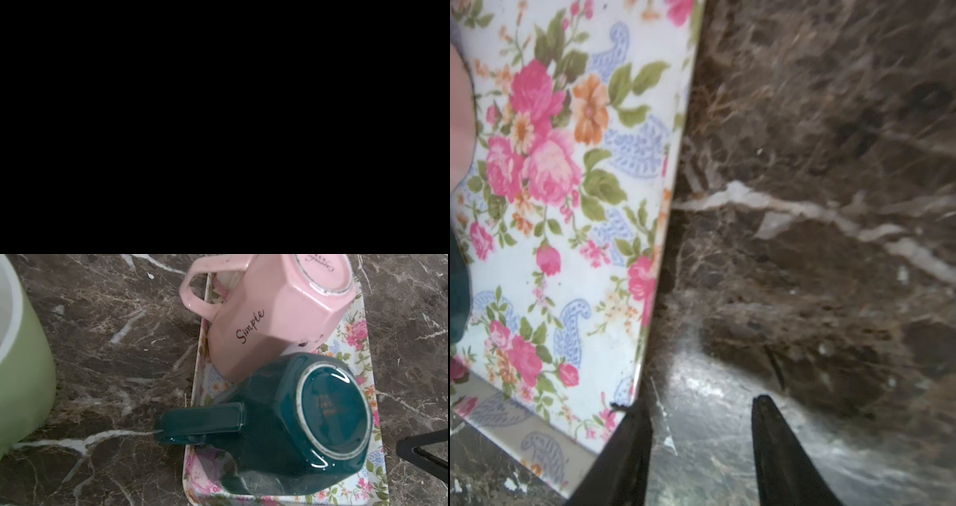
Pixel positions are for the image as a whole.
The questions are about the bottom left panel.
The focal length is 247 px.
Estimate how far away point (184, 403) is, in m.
0.21
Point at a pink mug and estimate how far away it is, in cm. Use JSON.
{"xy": [280, 302], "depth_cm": 15.0}
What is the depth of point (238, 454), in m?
0.14
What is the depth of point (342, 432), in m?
0.12
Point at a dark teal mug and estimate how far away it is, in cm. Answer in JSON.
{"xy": [299, 424], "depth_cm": 10.8}
